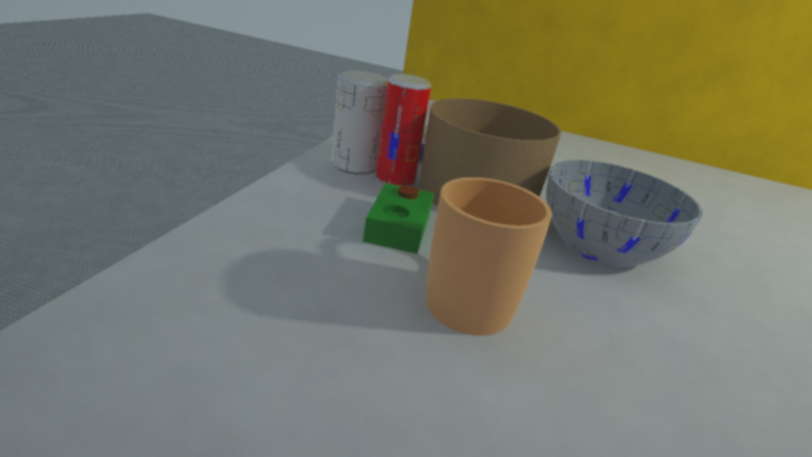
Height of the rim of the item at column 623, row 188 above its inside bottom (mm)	69 millimeters
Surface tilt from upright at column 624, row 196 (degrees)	21 deg
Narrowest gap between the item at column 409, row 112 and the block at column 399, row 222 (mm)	53 millimeters
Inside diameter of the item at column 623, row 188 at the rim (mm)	157 millimeters
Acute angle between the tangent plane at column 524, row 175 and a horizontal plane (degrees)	88 deg
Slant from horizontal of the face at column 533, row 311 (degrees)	0 deg
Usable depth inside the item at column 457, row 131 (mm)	102 millimeters
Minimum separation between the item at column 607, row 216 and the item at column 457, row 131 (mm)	7 millimeters
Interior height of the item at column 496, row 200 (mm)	100 millimeters
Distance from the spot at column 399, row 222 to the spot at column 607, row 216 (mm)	206 millimeters
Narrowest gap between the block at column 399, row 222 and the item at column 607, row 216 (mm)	127 millimeters
